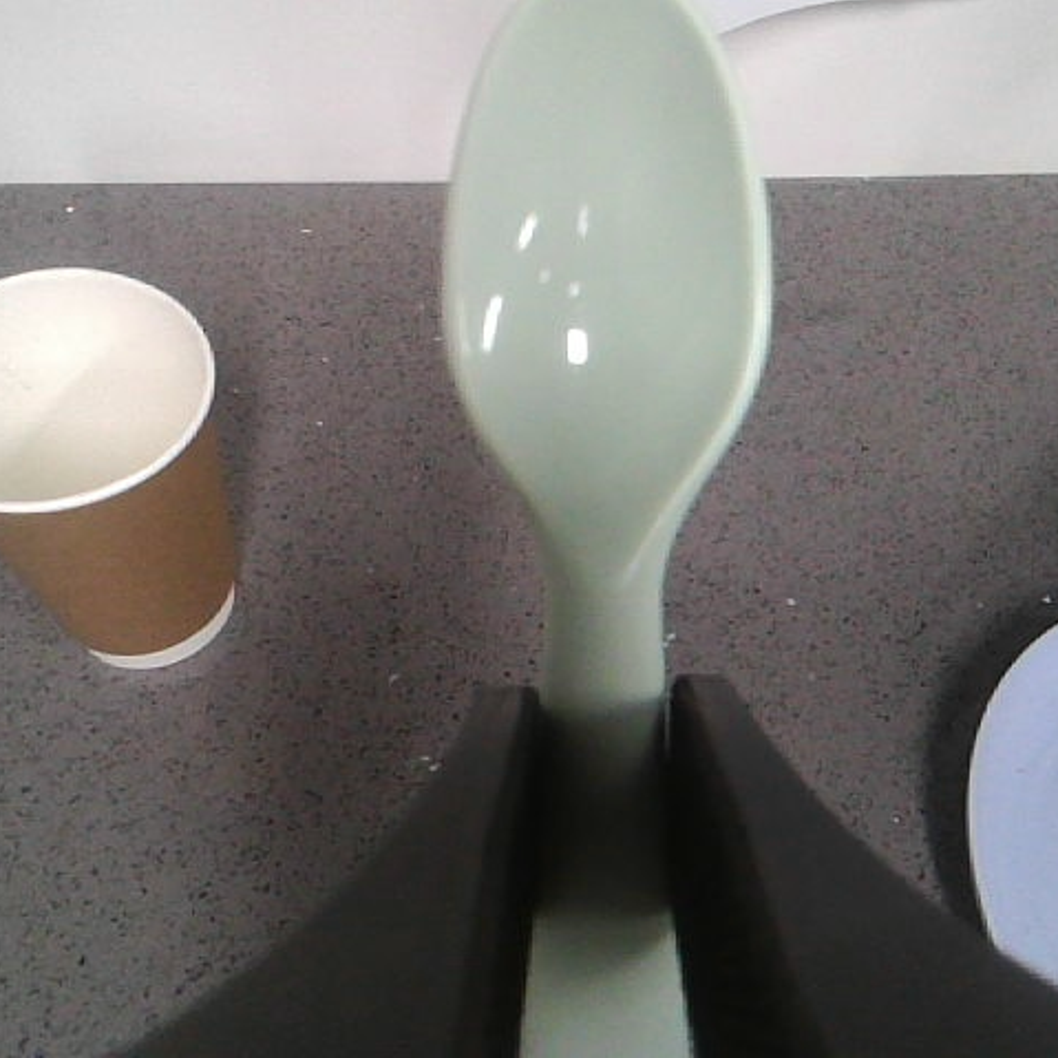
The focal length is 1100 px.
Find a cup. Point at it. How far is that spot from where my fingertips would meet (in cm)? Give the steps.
Where the fingertips would meet: at (608, 756), depth ~ 12.0 cm
Cup: at (82, 462), depth ~ 37.5 cm
Ahead = object depth - fingertip depth = 37.5 - 12.0 = 25.5 cm
Right of the fingertips ~ -17.7 cm
Down from the fingertips ~ -3.6 cm
Total distance = sqrt(ahead**2 + right**2 + down**2) = sqrt(25.5**2 + (-17.7)**2 + (-3.6)**2) = 31.2 cm
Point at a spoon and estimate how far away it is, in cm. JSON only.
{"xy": [606, 288], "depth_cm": 13.3}
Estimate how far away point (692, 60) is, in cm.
13.8
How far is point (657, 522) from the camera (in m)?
0.124
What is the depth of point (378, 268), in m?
0.533
